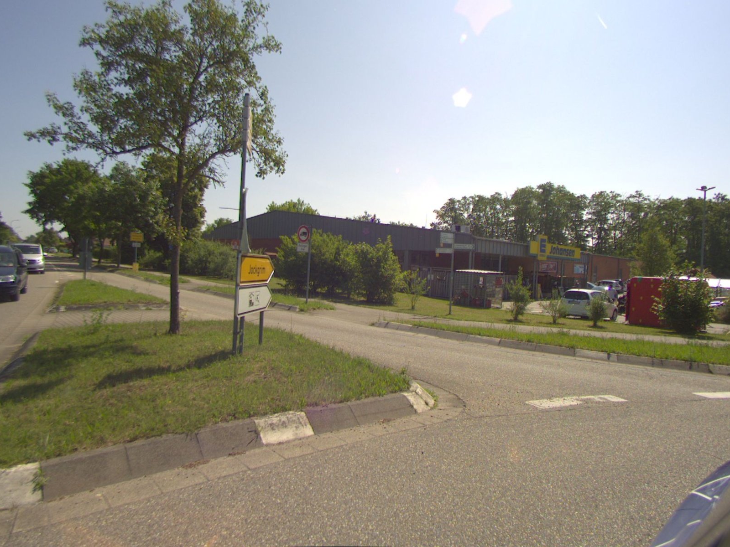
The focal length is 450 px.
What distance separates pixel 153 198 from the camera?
3748 centimetres

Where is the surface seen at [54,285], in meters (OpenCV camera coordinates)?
(-13.98, 0.50, 19.68)

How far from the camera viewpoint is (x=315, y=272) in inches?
954

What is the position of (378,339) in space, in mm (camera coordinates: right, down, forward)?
(270, 1361, 9727)

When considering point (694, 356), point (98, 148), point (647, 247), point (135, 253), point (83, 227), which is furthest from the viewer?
point (135, 253)

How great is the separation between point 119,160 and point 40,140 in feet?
4.05

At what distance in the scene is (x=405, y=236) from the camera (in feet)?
121

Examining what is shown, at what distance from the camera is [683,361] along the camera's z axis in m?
9.23

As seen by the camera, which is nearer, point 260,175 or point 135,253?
point 260,175

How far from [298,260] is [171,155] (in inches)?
695

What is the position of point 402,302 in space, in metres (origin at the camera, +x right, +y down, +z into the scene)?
(1.86, 1.42, 22.81)

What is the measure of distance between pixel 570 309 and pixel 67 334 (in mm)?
21545

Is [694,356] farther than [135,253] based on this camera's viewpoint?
No

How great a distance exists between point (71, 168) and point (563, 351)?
71.2m

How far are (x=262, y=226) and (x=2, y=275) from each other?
39340mm

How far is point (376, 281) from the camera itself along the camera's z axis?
2167 centimetres

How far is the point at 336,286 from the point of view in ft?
81.6

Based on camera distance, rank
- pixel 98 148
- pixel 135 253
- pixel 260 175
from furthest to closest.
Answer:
pixel 135 253 → pixel 260 175 → pixel 98 148

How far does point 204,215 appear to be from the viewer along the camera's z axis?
45.5m

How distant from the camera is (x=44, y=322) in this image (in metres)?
9.22

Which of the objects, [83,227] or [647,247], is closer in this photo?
[647,247]

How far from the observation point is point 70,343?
6425mm

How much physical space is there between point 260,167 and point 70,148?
9.27ft
